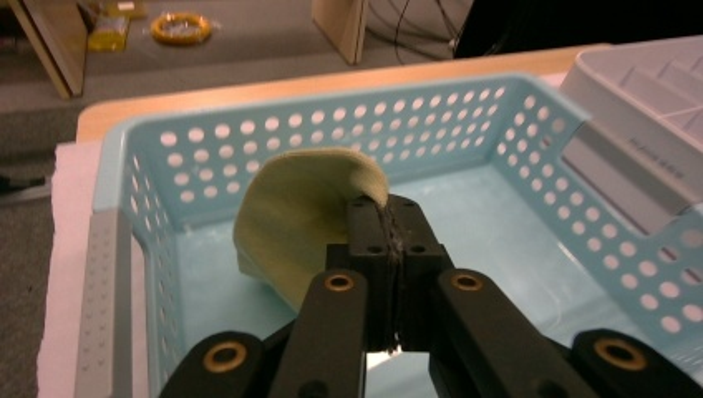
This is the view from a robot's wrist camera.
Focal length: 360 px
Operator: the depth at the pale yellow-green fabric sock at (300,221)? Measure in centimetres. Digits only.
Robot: 13.7
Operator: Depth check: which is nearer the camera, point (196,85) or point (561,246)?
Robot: point (561,246)
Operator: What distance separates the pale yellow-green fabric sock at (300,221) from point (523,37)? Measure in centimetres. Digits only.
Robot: 150.0
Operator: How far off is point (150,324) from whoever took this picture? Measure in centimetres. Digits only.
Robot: 15.2
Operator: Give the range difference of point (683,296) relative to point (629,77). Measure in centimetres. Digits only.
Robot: -16.9
